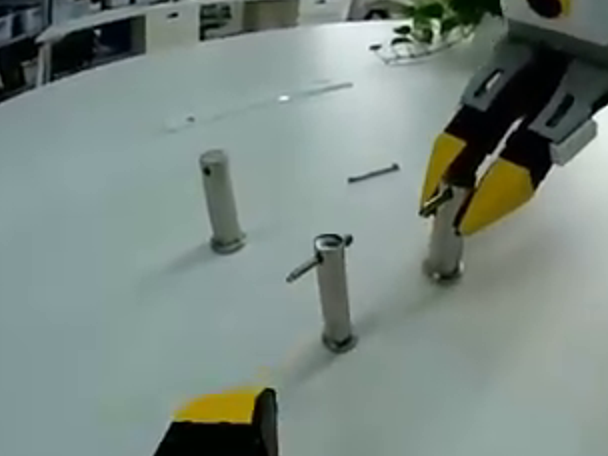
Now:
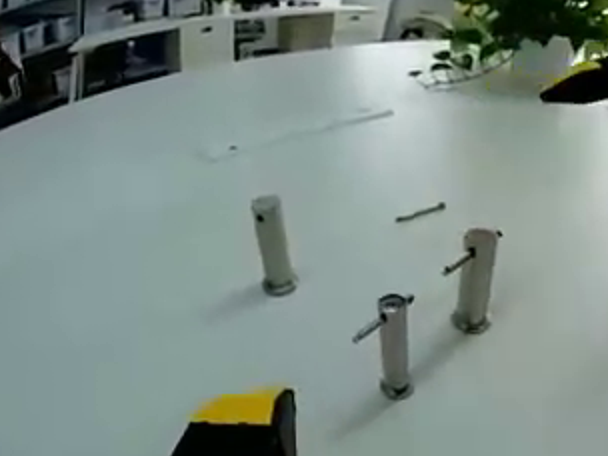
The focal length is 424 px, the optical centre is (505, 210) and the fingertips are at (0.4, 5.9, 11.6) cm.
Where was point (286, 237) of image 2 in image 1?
[233, 193]
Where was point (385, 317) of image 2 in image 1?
[320, 256]
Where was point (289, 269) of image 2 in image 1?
[236, 226]
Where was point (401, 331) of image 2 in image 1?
[339, 274]
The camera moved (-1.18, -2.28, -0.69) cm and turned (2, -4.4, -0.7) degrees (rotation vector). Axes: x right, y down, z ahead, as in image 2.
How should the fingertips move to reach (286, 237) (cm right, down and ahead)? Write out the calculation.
Same point in image 1: (233, 193)
Lens distortion: too large to triangulate
Depth ≈ 25.1 cm
Right of the camera ≈ -14.4 cm
Down from the camera ≈ 1.8 cm
From the fingertips = (right, down, depth) - fingertips = (-14.4, 1.8, 25.1) - (0.4, 5.9, 11.6) = (-14.8, -4.1, 13.5) cm
Between the fingers? no
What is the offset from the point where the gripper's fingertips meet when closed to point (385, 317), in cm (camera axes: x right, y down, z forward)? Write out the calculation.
Same point in image 1: (320, 256)
Lens distortion: significant, but it mostly cancels in the depth
With the camera's turn undone = (320, 256) rotated by (-2, 4.4, 0.7) degrees = (356, 267)
Parallax in y = 267 - 317 = -50 px
Pixels from centre = 267 - 210 = 57 px
Depth = (focal length · move down - pixels from centre · move ahead) / parallax = (424 · (-2.28) - 57 · (-0.69)) / (-50) = (-966.72 - (-39.33)) / (-50) = -927.39 / (-50) = 18.5 cm
Right of the camera ≈ -5.6 cm
Down from the camera ≈ 4.9 cm
From the fingertips = (right, down, depth) - fingertips = (-5.6, 4.9, 18.5) - (0.4, 5.9, 11.6) = (-6.0, -1.0, 6.9) cm
Between the fingers? no
